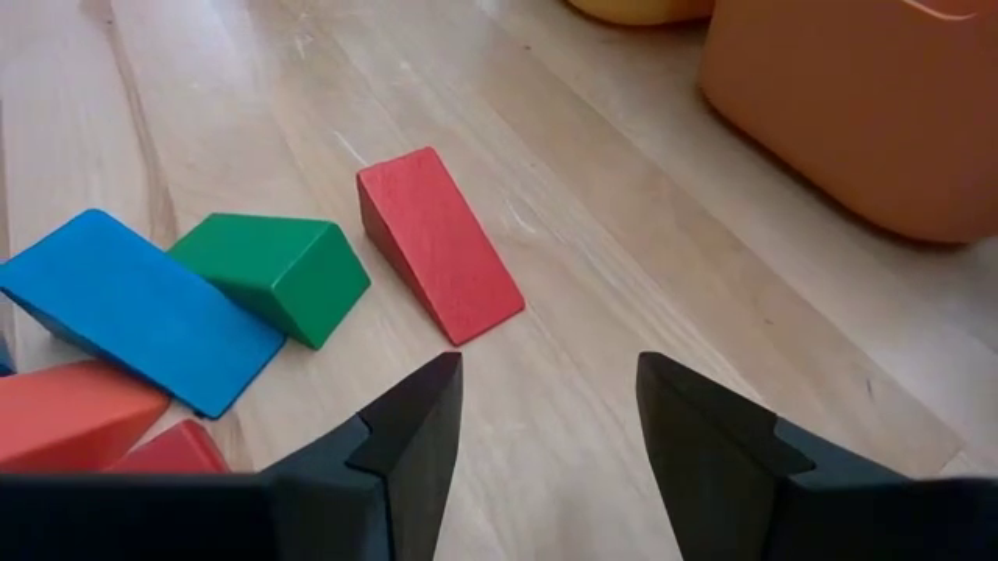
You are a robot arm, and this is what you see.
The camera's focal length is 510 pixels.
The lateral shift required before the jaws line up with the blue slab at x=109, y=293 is 4.5in to the left.
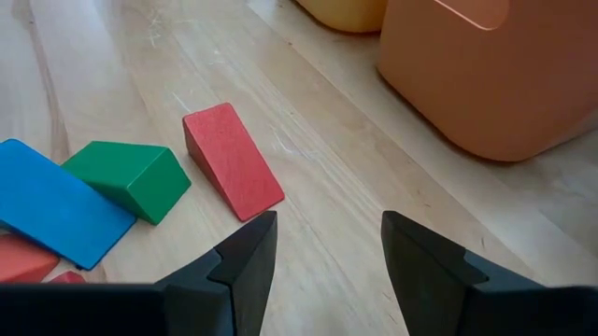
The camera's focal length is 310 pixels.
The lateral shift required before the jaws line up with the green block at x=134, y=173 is 3.4in to the left.
